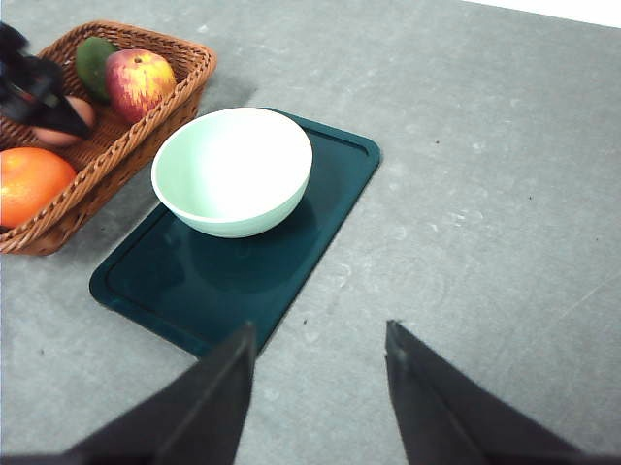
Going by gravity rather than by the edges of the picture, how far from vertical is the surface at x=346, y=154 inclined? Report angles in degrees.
89 deg
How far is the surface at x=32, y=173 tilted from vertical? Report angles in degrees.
63 deg
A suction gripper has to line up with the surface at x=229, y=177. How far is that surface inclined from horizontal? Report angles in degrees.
33 deg
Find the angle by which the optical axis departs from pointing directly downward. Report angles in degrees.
36 deg
